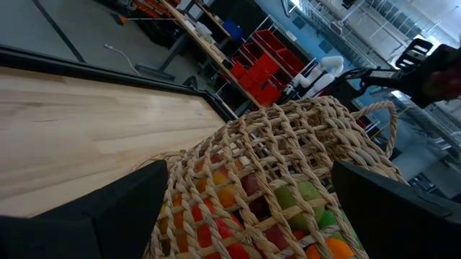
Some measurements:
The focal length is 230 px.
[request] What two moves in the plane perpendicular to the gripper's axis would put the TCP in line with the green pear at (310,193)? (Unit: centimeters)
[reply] right: 5.2; down: 5.6
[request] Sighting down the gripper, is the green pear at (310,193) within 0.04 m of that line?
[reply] no
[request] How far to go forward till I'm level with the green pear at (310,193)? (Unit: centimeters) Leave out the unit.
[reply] 6.3
